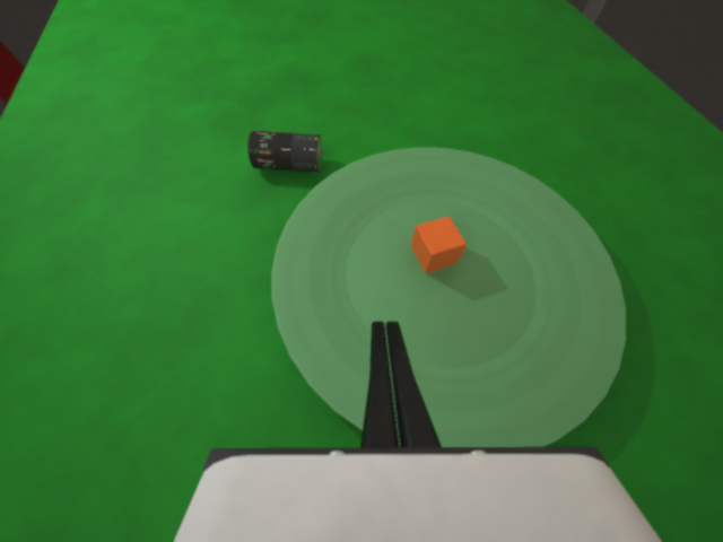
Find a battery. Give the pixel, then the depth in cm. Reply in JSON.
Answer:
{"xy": [285, 151], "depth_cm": 28.0}

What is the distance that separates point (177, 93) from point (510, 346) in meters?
0.43

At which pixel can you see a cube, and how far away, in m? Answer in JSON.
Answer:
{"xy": [437, 244], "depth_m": 0.228}

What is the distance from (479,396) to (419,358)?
43mm

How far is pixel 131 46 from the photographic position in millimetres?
415

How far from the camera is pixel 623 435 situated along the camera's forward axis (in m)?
0.20

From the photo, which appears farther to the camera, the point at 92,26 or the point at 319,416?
the point at 92,26

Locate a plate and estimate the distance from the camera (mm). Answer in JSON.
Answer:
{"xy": [464, 322], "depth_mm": 229}

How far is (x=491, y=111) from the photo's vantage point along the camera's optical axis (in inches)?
13.85

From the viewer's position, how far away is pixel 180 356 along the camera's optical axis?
221 millimetres

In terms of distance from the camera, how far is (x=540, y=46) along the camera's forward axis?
1.367 feet

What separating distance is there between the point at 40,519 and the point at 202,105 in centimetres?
36.7

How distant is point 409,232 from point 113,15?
547mm

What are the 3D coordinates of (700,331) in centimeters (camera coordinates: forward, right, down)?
(23.0, 24.3, 4.3)

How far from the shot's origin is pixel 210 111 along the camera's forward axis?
351mm

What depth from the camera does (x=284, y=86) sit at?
37.4 centimetres

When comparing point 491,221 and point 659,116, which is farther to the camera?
point 659,116

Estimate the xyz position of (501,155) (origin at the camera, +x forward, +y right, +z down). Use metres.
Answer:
(0.318, 0.138, -0.115)

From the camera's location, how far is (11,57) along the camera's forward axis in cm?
112.6

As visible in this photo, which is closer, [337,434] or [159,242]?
[337,434]
